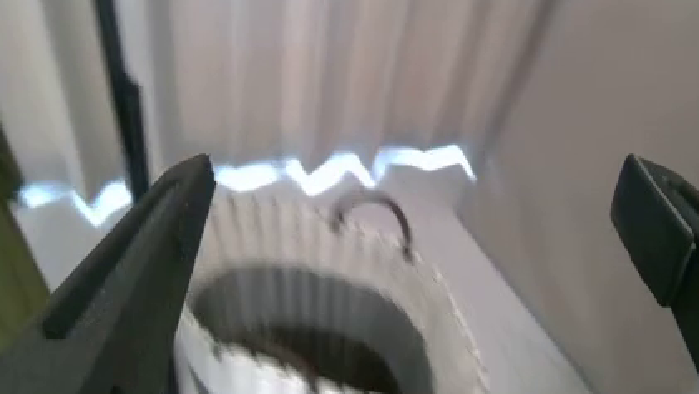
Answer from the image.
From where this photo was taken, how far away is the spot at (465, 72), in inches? The camera is 66.3 in from the spot at (465, 72).
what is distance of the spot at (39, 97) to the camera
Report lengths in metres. The camera is 1.303 m from the spot at (39, 97).
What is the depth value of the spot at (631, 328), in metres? It's 1.185 m away.
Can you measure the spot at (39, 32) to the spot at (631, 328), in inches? About 57.7 in.
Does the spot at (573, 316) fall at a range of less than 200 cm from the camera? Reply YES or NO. YES
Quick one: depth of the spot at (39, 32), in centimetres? Depth: 116.2 cm.
